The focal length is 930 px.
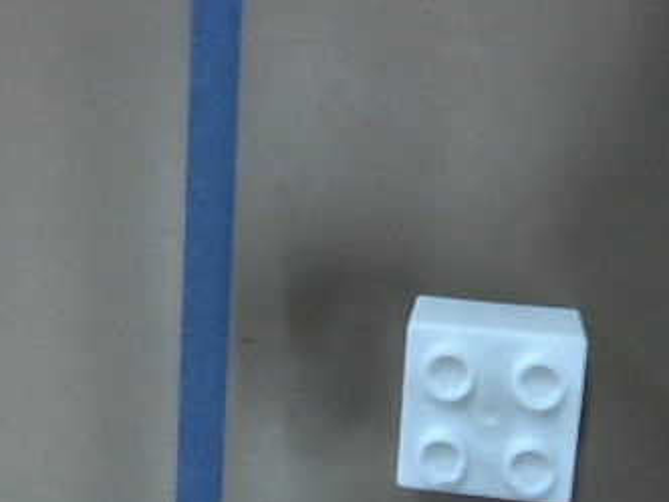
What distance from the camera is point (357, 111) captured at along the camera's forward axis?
0.593ft

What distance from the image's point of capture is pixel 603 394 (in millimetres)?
185

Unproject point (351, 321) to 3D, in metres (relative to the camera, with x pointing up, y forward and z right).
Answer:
(-0.014, 0.191, 0.004)

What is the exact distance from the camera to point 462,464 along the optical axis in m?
0.168

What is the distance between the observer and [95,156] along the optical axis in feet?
0.630

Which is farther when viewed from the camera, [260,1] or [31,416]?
[31,416]

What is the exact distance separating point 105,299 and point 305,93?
6.1cm

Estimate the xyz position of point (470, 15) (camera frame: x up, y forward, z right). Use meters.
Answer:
(0.044, 0.173, 0.025)

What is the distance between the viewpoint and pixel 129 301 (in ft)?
0.649

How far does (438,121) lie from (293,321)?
0.051 m

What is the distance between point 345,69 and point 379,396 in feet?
0.219

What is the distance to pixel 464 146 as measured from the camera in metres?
0.179

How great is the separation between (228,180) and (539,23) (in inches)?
2.67

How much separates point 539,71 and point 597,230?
0.033 metres

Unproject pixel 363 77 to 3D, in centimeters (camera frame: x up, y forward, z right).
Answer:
(3.3, 17.9, 0.6)

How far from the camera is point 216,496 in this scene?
20.4 centimetres

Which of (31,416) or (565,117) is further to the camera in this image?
(31,416)

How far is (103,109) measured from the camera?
0.190 meters

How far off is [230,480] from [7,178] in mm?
79

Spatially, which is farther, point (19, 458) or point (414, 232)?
point (19, 458)

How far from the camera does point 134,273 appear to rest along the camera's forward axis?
0.196 metres
